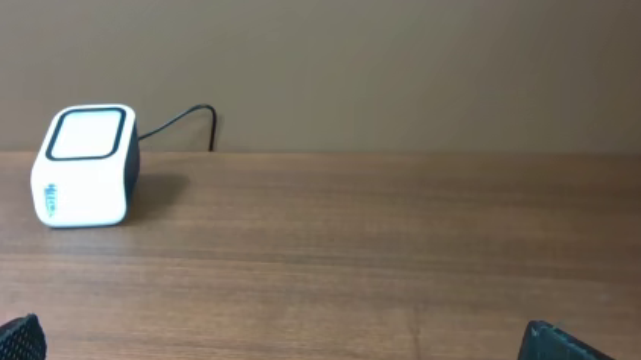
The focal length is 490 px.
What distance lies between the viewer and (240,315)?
1.216 ft

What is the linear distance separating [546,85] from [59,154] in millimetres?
542

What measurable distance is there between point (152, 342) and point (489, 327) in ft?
0.792

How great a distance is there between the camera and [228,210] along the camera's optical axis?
504 mm

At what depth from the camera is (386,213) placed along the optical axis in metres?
0.506

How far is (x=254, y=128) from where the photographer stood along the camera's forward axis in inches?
24.45

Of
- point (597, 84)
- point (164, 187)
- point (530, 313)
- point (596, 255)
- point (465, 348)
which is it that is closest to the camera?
point (465, 348)

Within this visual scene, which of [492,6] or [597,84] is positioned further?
[597,84]

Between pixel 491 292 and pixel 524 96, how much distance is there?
292mm

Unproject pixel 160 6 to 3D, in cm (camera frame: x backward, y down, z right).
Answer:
(-55.0, -20.1, -18.6)

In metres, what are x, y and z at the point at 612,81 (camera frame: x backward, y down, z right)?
(-0.589, -0.115, 0.336)

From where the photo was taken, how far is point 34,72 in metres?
0.588

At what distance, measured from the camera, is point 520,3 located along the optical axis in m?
0.549

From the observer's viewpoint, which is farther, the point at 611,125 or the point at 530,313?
the point at 611,125

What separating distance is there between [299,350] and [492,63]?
1.334ft

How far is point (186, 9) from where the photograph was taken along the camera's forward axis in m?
0.552

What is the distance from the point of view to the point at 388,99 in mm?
602

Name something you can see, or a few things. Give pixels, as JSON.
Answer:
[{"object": "cable", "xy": [213, 123]}]
